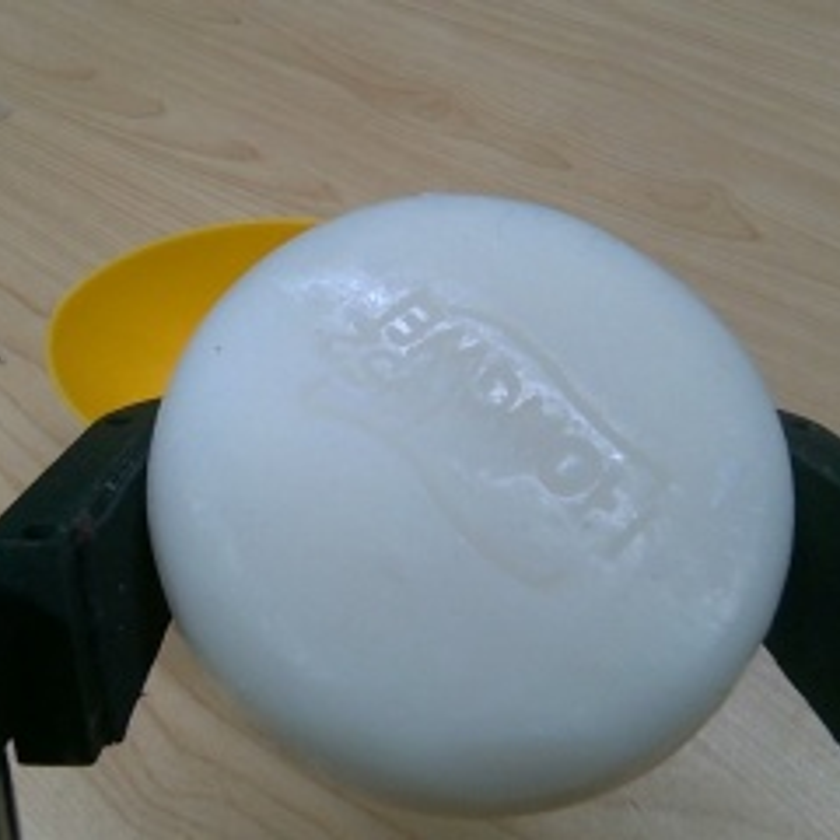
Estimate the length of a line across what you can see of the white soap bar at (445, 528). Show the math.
True size: about 6.0 cm
Endpoints: (254, 720), (685, 289)
Size in the image = sqrt((685 - 254)^2 + (720 - 289)^2) = 610 px
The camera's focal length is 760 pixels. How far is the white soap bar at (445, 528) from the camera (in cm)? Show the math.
Depth = focal length * true size / size in the image = 760 * 6.0 / 610 = 7.5 cm
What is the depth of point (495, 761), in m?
0.064
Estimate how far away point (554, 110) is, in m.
0.286
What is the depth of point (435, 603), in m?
0.066
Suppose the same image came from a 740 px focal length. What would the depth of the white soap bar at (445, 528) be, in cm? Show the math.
Depth = focal length * true size / size in the image = 740 * 6.0 / 610 = 7.3 cm
